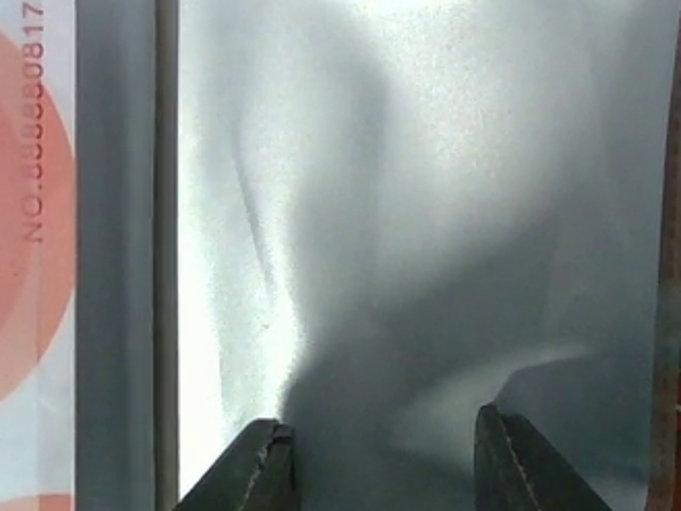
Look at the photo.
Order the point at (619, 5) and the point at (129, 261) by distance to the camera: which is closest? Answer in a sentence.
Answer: That would be the point at (619, 5).
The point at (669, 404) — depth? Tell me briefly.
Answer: Roughly 87 millimeters from the viewpoint.
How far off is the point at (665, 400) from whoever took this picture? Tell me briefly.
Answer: Looks like 87 millimeters.
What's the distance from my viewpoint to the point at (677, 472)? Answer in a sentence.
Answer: The point at (677, 472) sits about 91 millimeters away.
